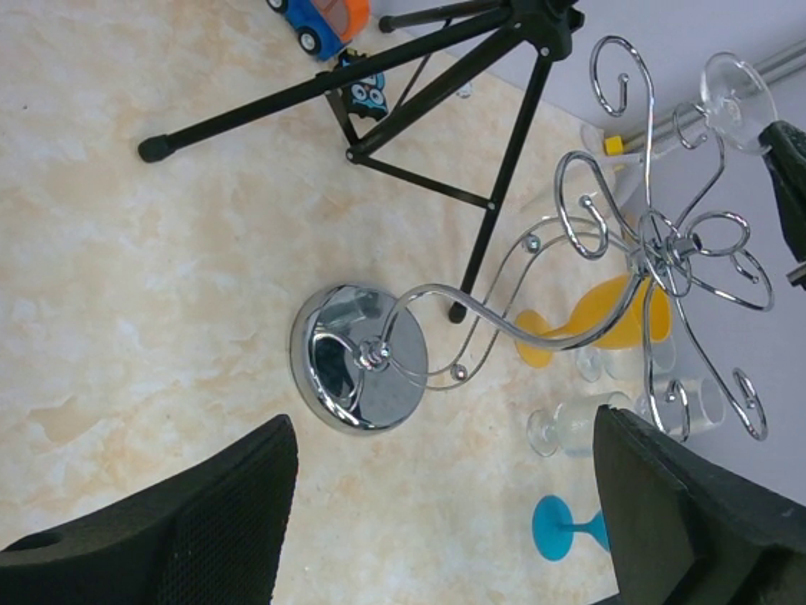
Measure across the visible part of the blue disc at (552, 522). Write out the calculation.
Physical size: about 7.2 cm
Opposite edges: (552, 496), (552, 559)
Size in the image = 559 - 496 = 63 px
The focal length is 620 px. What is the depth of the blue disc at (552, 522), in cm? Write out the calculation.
Depth = focal length * physical size / size in the image = 620 * 7.2 / 63 = 70.9 cm
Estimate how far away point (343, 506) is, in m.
0.551
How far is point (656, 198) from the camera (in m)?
1.035
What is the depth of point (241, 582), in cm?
10.6
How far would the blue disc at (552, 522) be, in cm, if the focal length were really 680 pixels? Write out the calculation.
Depth = focal length * physical size / size in the image = 680 * 7.2 / 63 = 77.7 cm
